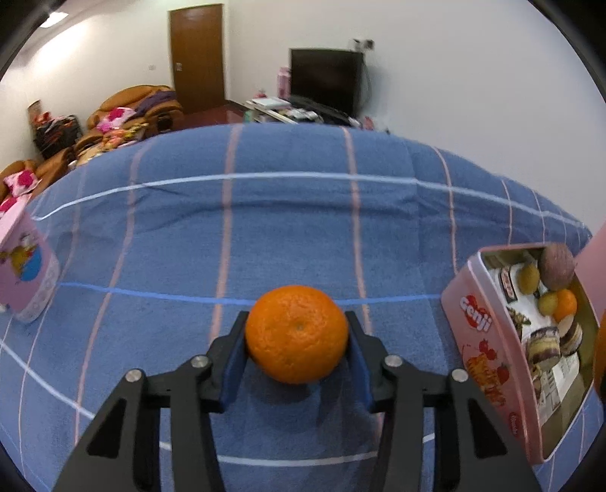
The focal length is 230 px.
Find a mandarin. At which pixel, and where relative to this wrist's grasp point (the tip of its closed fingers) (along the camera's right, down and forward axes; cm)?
[296, 335], offset (0.0, -0.5, -4.2)

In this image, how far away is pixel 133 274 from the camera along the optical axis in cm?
14.2

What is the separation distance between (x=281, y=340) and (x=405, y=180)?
14.6cm

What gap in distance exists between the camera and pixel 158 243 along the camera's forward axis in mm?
154

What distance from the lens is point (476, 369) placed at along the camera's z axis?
9.5 cm

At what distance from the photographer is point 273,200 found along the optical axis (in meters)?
0.157

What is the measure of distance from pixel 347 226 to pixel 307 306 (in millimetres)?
81

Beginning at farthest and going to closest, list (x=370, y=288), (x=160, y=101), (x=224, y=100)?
(x=224, y=100) > (x=160, y=101) > (x=370, y=288)

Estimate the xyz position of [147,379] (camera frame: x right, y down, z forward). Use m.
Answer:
(-0.055, 0.044, 0.064)

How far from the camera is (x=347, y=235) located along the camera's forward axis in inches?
6.24

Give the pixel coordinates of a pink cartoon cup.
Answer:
(23,273)

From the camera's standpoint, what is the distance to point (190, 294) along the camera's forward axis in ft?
0.453

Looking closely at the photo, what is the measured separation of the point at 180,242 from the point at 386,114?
55.31 inches

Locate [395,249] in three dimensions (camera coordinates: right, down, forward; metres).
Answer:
(0.072, -0.007, 0.159)

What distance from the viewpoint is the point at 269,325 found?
9.2cm

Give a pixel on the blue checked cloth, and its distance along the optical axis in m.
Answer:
(288, 227), 0.158 m

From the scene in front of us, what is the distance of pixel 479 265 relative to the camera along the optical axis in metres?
0.104

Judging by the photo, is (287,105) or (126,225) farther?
(287,105)

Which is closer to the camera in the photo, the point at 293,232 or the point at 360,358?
the point at 360,358

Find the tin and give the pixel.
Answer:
[489, 341]

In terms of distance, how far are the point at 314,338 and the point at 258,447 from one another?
0.220 ft
